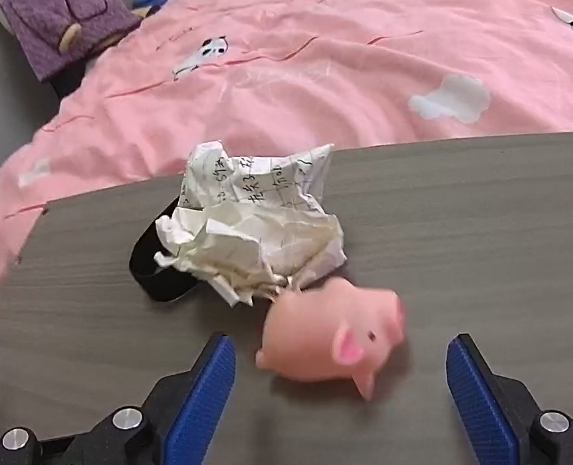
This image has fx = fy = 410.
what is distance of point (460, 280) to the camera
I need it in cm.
Roughly 14.8 cm from the viewpoint.
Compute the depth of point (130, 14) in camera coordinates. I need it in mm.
Looks like 1370 mm.
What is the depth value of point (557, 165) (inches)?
6.6 in.
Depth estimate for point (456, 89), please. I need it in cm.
Roughly 32.6 cm.
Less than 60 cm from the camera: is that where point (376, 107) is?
Yes.
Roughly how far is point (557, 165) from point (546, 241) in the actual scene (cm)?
5.0 cm or so.
